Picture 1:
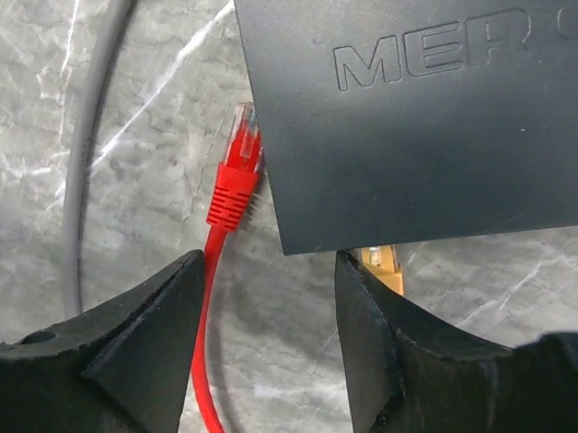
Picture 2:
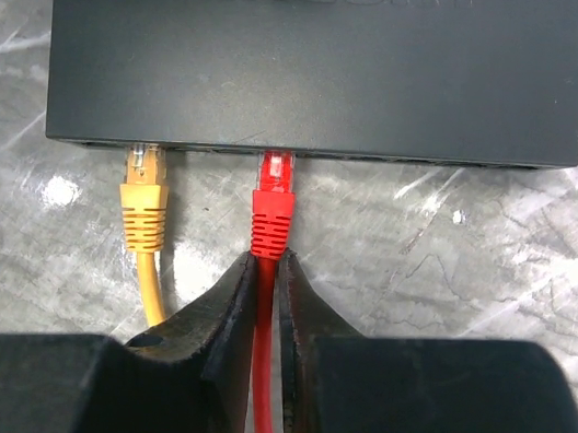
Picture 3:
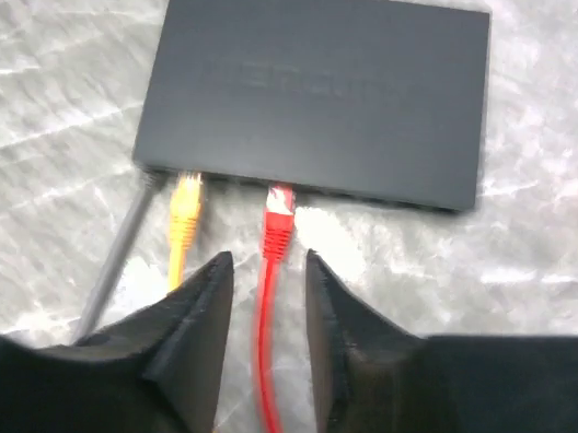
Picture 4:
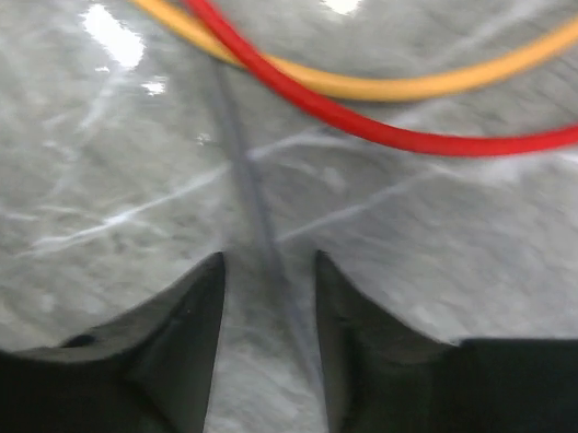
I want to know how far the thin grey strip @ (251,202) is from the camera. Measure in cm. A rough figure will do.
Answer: Looks like 14 cm.
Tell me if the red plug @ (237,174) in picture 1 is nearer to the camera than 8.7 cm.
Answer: nope
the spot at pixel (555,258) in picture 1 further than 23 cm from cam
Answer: nope
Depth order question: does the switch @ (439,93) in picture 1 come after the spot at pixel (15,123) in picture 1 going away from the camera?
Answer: nope
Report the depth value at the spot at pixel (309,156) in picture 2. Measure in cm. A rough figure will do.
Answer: Roughly 15 cm from the viewpoint.
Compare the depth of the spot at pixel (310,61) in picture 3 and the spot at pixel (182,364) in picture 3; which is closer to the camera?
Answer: That's the spot at pixel (182,364) in picture 3.
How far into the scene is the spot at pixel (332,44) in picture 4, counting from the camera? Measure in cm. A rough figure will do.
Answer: Approximately 13 cm.
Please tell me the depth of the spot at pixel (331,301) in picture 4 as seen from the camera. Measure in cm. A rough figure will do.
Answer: Roughly 10 cm.
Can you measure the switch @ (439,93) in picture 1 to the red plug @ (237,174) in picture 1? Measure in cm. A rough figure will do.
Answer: approx 7 cm
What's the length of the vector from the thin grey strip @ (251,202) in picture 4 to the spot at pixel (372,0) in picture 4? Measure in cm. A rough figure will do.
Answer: The distance is about 7 cm.
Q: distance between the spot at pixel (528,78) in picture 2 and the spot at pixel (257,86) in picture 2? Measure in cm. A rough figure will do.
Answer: ~8 cm
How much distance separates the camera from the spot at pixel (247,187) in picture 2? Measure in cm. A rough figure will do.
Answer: 15 cm from the camera.
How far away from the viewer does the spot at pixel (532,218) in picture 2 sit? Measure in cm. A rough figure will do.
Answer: It's about 15 cm away.
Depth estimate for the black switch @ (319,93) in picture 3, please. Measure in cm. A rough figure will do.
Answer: Estimated at 21 cm.
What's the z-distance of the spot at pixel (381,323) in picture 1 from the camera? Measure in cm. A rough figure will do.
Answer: It's about 8 cm away.
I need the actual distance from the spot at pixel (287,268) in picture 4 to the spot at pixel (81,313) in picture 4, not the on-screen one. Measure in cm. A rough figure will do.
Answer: That's roughly 8 cm.
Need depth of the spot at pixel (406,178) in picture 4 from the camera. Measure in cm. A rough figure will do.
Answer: I'd say 14 cm.
